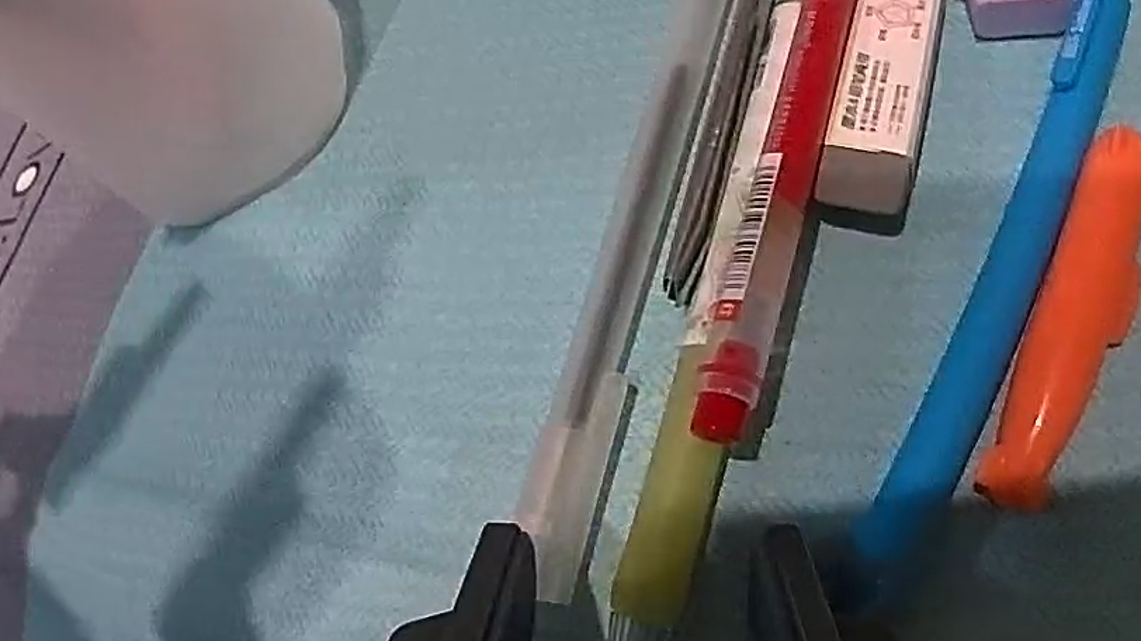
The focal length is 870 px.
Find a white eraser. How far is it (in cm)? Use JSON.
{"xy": [885, 83], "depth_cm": 14.3}
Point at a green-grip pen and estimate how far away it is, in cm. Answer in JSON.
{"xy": [675, 491], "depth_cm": 12.5}
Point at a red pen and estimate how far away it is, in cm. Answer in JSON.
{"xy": [815, 27], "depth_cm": 14.8}
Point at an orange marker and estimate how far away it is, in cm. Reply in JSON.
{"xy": [1075, 308], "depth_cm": 12.0}
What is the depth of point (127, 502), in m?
0.159
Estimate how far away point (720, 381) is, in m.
0.124
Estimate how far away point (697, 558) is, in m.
0.126
